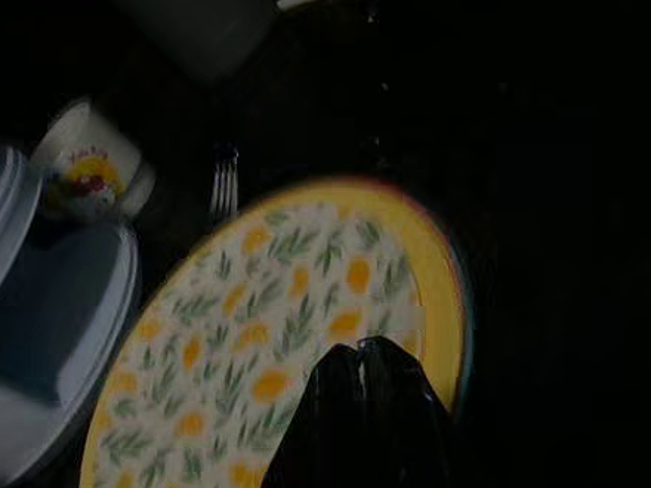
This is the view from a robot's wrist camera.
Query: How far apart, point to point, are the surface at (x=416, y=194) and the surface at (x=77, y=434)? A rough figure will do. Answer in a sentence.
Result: The vector from the surface at (x=416, y=194) to the surface at (x=77, y=434) has a length of 26 cm.
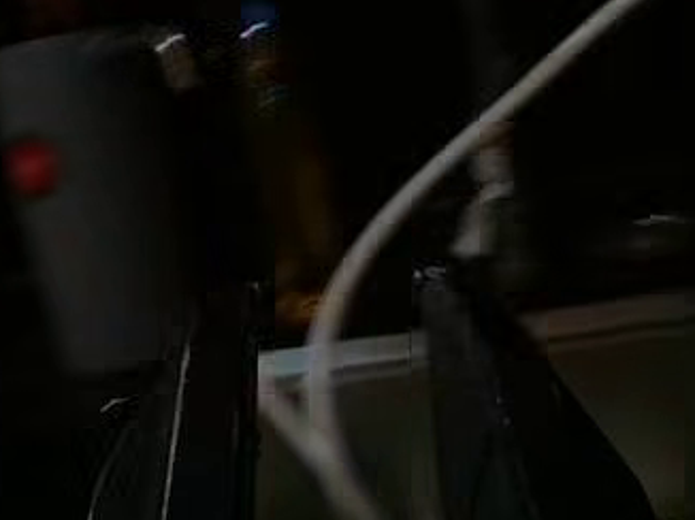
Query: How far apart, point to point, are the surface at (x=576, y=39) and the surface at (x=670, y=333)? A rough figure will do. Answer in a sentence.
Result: The vector from the surface at (x=576, y=39) to the surface at (x=670, y=333) has a length of 21 cm.
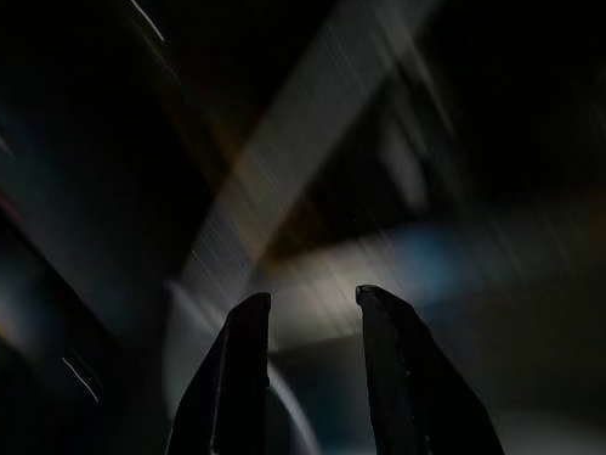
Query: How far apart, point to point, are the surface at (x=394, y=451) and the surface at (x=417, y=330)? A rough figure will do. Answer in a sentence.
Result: The vector from the surface at (x=394, y=451) to the surface at (x=417, y=330) has a length of 2 cm.
